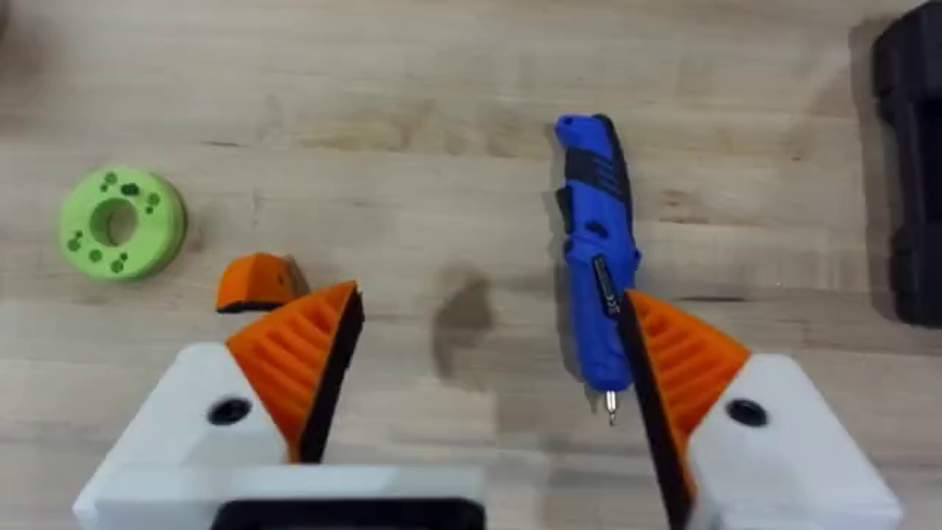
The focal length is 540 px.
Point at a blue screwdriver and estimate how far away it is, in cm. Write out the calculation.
Position in the image: (596, 252)
Endpoints: (588, 116), (613, 393)
Size in pixels = √((613 - 588)² + (393 - 116)²) = 278 px
Actual size ≈ 20.1 cm
Distance from the camera = focal length × actual size / size in pixels = 540 × 20.1 / 278 = 39.0 cm
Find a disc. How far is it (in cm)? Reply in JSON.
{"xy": [121, 223], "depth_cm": 43.3}
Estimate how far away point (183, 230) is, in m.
0.43
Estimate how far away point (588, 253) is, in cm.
38.2
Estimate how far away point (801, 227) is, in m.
0.42
